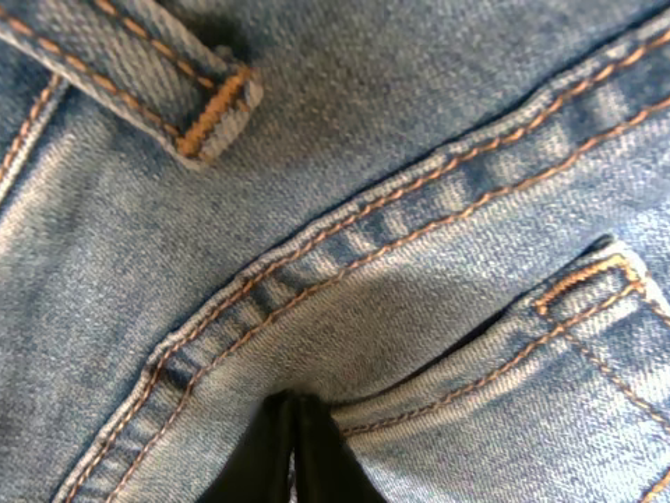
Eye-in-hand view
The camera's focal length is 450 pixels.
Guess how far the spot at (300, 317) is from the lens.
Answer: 8.6 cm.
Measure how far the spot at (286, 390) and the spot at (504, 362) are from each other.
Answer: 4.4 cm.
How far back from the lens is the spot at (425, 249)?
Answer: 8.2 cm.
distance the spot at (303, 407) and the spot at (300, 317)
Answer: 1.6 cm.
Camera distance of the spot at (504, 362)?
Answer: 9.3 cm.
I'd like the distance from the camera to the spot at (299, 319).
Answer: 8.6 cm.
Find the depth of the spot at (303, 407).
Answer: 8.3 cm.
